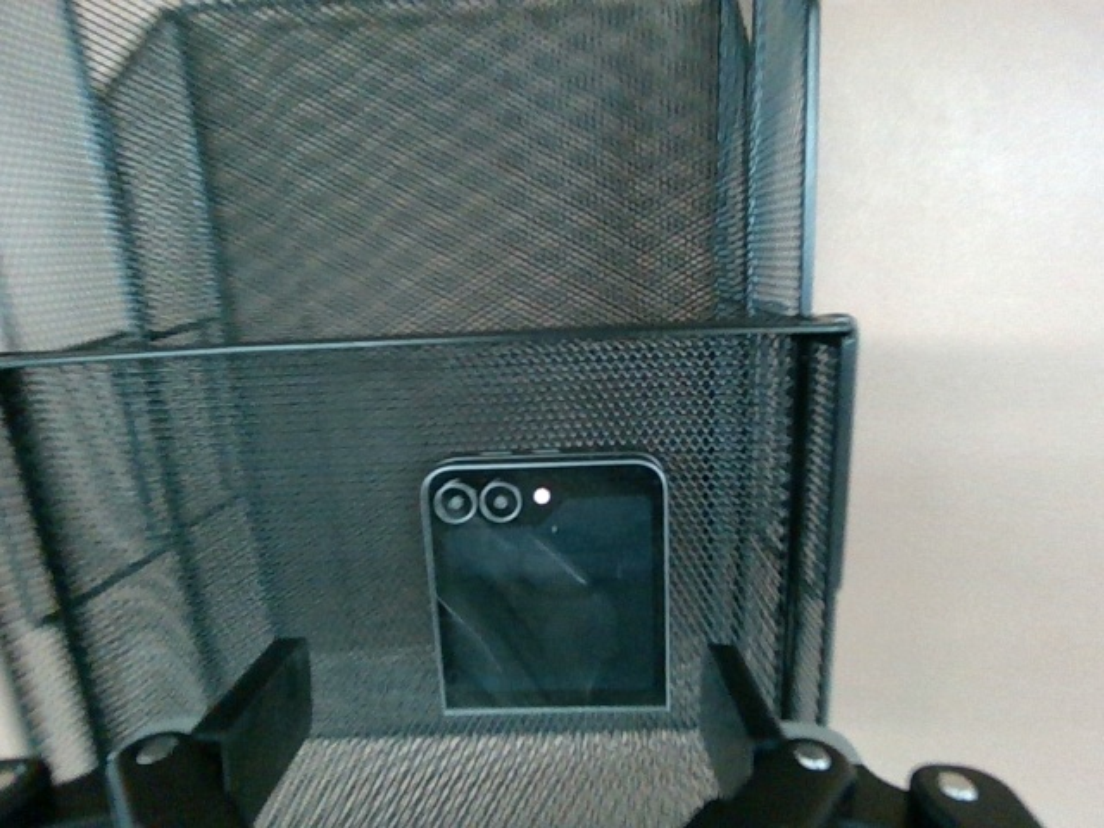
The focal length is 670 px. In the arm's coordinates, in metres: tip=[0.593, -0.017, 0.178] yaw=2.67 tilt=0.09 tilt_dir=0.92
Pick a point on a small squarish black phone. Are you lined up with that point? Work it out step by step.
Small squarish black phone: at (549, 587)
Where the gripper would land: (522, 580)
Offset right in the image ≈ 0.008 m
Offset up in the image ≈ -0.003 m
Image right, in the arm's axes = (cos(yaw), sin(yaw)) = (cos(2.67), sin(2.67)) = (-0.891, 0.454)
Image up, in the arm's axes = (-sin(yaw), cos(yaw)) = (-0.454, -0.891)
Move = offset right * image right + offset up * image up = 0.008 * (-0.891, 0.454) + (-0.003) * (-0.454, -0.891) = (-0.006, 0.006) m
New position = tip + move = (0.593, -0.017) + (-0.006, 0.006) = (0.587, -0.011) m
Distance to move = sqrt((-0.006)^2 + 0.006^2) = 0.008 m
Lined up (within 0.02 m)? 0.008 < 0.02, so yes
